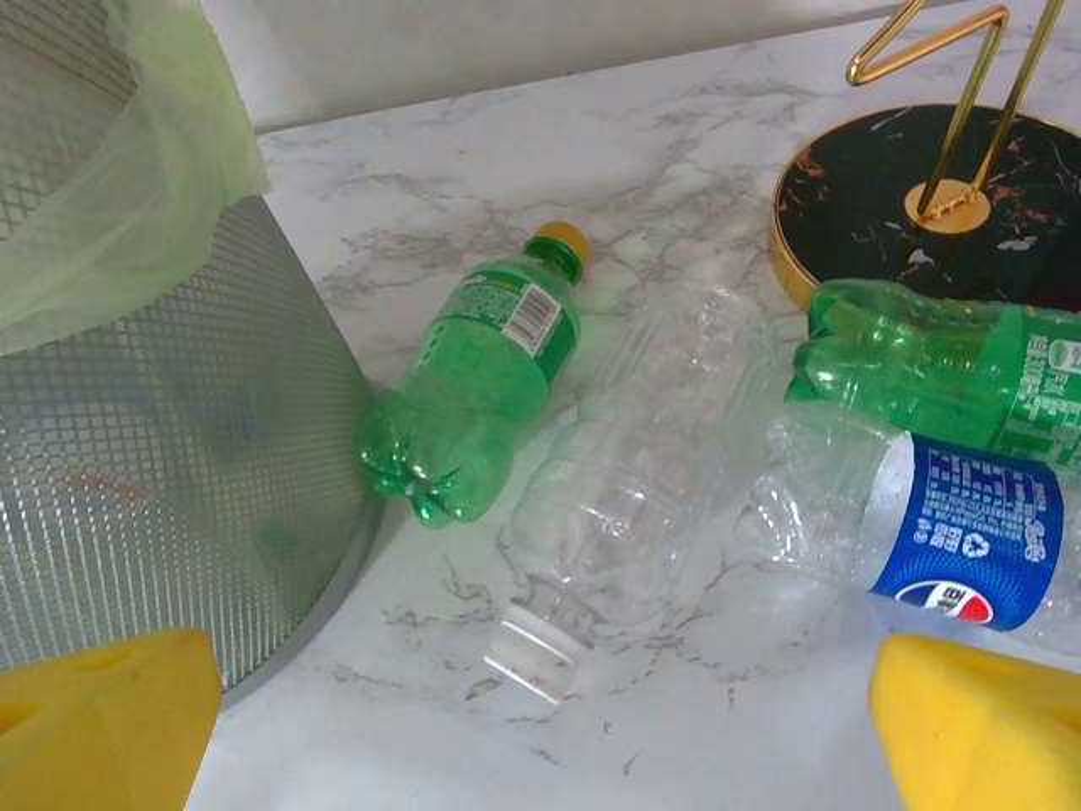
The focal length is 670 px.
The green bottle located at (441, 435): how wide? approx. 5.7 cm
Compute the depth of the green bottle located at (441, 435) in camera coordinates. approx. 24.7 cm
